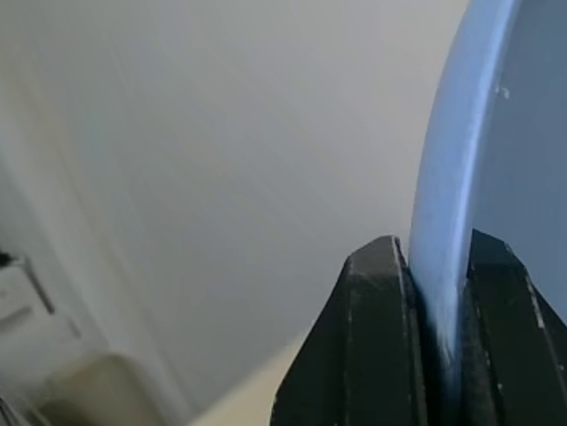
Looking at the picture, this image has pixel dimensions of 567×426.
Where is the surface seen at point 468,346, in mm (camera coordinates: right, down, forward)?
(20, 14, 67)

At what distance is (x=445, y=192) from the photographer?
74 mm

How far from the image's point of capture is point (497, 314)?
6.6 centimetres

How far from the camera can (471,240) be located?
7.7 cm

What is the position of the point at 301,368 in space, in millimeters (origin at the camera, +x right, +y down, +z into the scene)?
(2, 16, 67)

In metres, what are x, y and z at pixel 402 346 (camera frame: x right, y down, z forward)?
(0.012, 0.014, 0.065)

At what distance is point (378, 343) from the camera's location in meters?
0.066

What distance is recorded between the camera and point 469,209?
72 millimetres

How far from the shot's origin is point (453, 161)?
0.074 meters

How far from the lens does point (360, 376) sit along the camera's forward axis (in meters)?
0.063

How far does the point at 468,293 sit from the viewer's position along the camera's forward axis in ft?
0.228

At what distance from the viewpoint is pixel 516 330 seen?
0.065 meters
